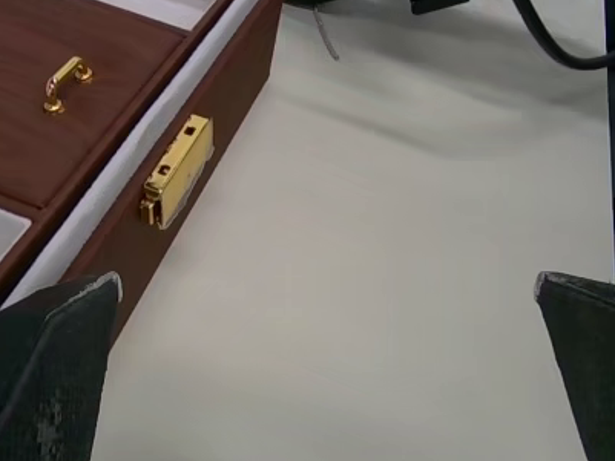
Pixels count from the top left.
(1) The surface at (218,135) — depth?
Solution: Approx. 219 millimeters.
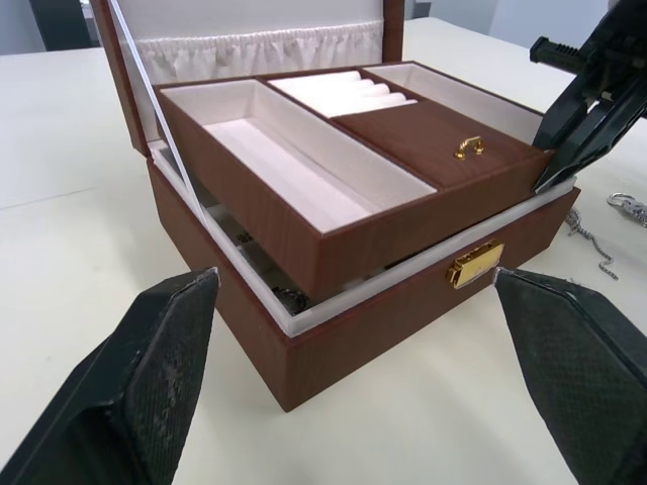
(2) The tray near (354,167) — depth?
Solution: Approx. 200 millimeters.
